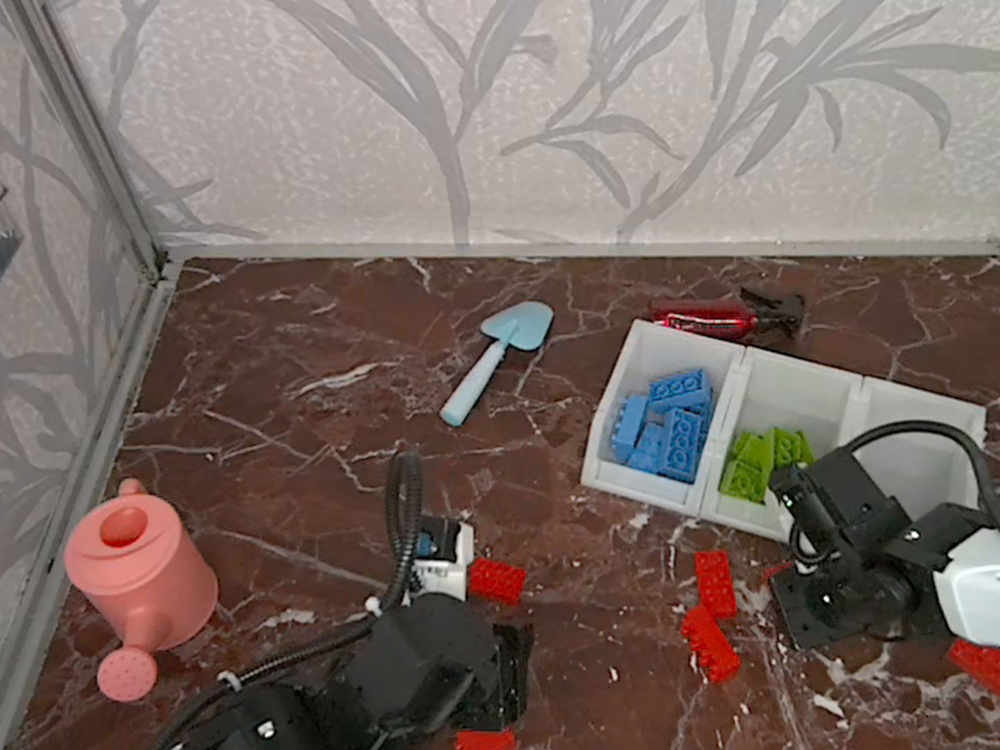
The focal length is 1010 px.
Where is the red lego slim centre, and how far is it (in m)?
(708, 640), 0.894 m
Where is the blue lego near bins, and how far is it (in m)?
(676, 424), 1.016 m
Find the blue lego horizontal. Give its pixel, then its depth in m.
(693, 387), 1.044 m
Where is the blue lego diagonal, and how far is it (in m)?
(631, 409), 1.045 m
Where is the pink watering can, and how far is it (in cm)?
(134, 551), 85.0 cm
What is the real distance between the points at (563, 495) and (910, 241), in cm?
57.7
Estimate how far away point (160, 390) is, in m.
1.108
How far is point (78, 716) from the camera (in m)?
0.875
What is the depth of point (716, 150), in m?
1.171
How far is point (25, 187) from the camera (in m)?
1.023
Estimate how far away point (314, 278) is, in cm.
121.3
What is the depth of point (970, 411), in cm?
99.1
